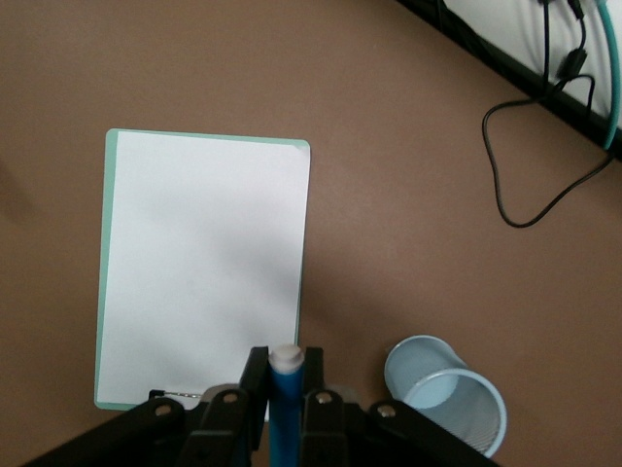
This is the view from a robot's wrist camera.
Prompt: Distance, the blue marker at pixel (285, 413) to the surface at (429, 127)? Reply in plain English.
Response: Roughly 13.3 inches.

Prompt: What's the 3D distance the surface at (288, 108) to the surface at (489, 305)? Reply in plain English.
Response: I'd say 11.9 inches.

Prompt: If you stretched a string from the surface at (122, 346) straight to the surface at (275, 325), how long would it be? Reply in plain English.
Response: Around 6.7 inches, point to point.

